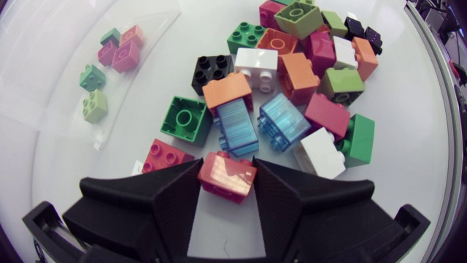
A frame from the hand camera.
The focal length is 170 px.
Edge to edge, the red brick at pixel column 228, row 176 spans 3 cm.
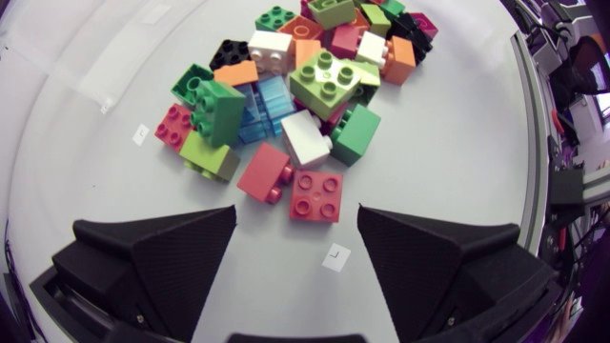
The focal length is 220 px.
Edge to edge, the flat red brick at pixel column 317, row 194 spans 3 cm.
